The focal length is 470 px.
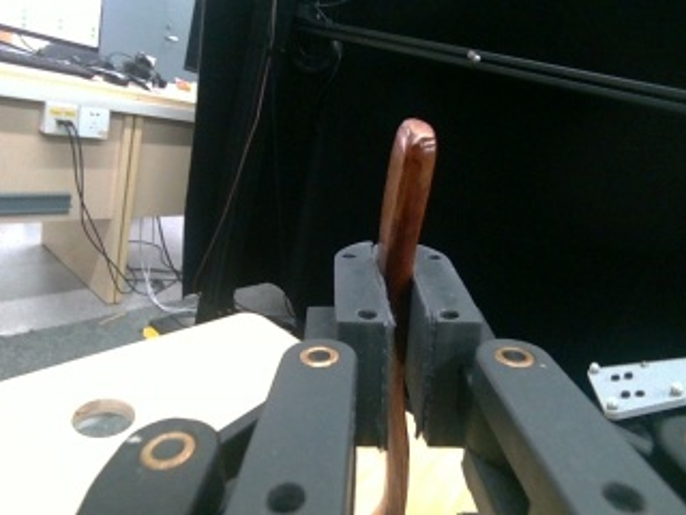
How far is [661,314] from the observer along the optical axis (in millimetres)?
922

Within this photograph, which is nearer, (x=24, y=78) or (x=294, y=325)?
(x=24, y=78)

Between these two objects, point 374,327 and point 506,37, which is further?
point 506,37

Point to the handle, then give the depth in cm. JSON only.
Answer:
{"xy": [406, 202], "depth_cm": 8.9}

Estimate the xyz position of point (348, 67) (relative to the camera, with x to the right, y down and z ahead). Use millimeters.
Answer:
(15, -556, 1362)

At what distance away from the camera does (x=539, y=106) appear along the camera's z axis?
1019 millimetres

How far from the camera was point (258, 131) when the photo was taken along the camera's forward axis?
1370mm

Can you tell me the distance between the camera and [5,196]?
1252mm

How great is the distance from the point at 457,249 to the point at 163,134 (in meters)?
1.02

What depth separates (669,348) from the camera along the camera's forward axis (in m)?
0.92

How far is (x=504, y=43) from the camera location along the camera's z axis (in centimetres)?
104.3

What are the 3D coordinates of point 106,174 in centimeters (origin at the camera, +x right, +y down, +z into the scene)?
(-73.4, -25.5, 143.0)

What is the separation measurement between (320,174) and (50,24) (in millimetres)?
991

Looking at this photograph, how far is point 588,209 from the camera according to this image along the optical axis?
3.227 ft

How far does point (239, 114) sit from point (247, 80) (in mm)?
100

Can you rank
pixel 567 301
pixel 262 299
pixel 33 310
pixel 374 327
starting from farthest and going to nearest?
pixel 262 299
pixel 33 310
pixel 567 301
pixel 374 327

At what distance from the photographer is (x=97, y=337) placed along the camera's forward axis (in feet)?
4.69

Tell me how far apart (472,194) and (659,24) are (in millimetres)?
482
